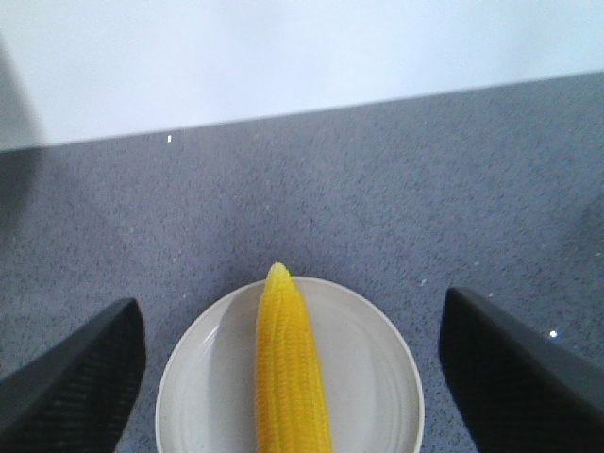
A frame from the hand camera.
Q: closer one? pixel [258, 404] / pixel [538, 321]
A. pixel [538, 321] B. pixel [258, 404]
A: B. pixel [258, 404]
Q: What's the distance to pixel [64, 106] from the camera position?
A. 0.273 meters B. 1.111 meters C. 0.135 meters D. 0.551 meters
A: D. 0.551 meters
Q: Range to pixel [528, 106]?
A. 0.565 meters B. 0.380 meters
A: A. 0.565 meters
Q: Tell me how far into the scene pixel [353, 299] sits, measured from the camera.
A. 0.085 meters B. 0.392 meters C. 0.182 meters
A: B. 0.392 meters
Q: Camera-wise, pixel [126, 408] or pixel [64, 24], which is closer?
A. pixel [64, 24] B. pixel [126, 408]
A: B. pixel [126, 408]
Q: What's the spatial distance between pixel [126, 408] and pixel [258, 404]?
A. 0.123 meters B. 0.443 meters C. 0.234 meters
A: C. 0.234 meters
